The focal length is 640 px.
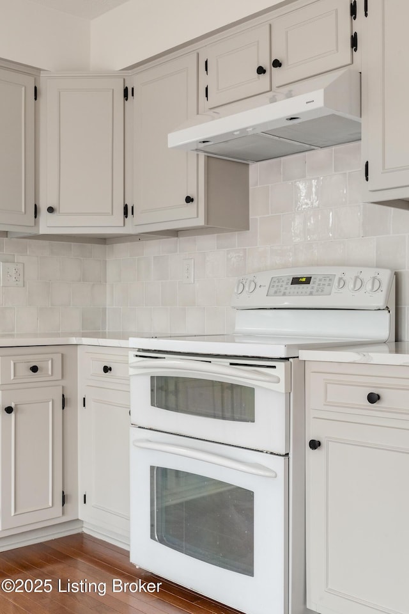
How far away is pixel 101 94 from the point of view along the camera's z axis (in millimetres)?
3078

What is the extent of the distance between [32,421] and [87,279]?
3.41 feet

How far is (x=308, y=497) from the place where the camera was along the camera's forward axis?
191 centimetres

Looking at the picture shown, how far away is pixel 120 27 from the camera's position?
3.20m

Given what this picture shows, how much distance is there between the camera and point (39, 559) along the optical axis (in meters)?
2.59

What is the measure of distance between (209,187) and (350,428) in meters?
1.30

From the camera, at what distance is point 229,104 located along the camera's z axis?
2.54 metres

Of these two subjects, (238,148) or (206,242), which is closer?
(238,148)

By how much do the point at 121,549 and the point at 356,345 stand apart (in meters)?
1.37

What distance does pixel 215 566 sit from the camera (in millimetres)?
2076

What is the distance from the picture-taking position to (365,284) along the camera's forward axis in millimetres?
2266

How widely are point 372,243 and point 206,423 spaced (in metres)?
0.91

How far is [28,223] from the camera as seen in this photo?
3035 millimetres

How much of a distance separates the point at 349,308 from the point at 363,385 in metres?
0.55

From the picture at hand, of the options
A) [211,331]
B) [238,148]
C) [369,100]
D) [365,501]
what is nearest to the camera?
[365,501]

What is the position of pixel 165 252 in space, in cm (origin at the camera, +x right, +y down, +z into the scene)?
(-20, -28, 328)

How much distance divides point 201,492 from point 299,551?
387mm

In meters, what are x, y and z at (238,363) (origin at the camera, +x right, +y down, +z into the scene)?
(0.11, 0.18, 2.00)

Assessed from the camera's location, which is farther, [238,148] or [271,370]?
[238,148]

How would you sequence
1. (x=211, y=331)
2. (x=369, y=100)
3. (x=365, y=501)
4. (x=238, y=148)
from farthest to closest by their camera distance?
(x=211, y=331) → (x=238, y=148) → (x=369, y=100) → (x=365, y=501)

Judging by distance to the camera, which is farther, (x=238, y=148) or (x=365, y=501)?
(x=238, y=148)

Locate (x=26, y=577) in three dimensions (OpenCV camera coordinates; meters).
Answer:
(-0.67, 1.01, 2.41)

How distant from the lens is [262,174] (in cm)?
280
